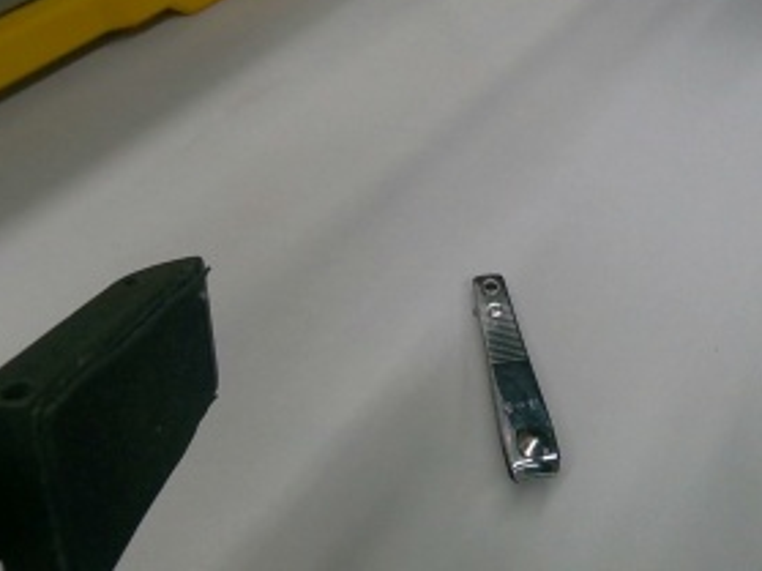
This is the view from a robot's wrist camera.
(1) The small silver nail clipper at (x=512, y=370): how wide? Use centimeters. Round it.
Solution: Roughly 1 centimeter.
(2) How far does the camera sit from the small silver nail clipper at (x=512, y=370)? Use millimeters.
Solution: Roughly 147 millimeters.
